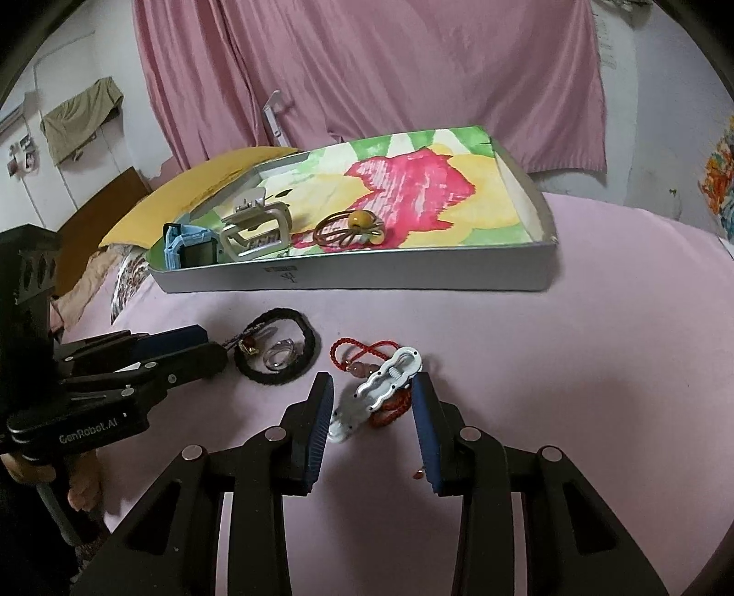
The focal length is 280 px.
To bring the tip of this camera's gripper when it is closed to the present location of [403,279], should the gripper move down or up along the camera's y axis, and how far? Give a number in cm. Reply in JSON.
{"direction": "up", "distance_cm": 5.3}

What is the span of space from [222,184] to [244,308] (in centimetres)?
57.7

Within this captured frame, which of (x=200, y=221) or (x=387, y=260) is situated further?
(x=200, y=221)

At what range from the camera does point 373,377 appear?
0.121m

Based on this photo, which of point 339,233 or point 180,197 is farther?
point 180,197

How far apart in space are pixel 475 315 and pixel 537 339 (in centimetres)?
3.8

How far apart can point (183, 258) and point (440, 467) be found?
24.1 centimetres

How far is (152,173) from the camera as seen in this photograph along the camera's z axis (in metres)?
1.697

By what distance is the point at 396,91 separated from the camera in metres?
0.938

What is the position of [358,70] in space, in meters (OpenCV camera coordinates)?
(-0.047, -1.034, 0.895)

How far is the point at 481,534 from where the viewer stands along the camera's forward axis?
0.136 ft

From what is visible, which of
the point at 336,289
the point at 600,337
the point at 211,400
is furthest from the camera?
the point at 336,289

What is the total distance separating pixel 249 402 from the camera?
0.141 metres

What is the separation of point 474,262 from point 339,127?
4.424 ft

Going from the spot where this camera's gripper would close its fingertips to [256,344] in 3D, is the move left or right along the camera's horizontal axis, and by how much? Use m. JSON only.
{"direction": "left", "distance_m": 0.071}

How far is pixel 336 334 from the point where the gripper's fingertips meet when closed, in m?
0.043

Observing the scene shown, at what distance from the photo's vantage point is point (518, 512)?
8.0 cm

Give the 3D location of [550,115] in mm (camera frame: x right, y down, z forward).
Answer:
(745, -797, 769)

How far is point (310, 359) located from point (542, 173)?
135.9cm

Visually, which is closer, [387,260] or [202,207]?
[387,260]

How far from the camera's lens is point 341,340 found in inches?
6.08

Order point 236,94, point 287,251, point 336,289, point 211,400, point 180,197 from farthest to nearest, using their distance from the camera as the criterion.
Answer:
1. point 236,94
2. point 180,197
3. point 287,251
4. point 336,289
5. point 211,400

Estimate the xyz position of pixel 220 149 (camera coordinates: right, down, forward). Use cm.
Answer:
(-92.5, -99.6, 137.3)

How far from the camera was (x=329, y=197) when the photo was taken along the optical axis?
28.5 centimetres

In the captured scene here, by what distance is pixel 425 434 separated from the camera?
0.087 meters

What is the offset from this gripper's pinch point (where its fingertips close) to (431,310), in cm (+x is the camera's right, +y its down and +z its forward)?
(3.5, -3.6, 2.9)

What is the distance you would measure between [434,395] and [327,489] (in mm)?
63
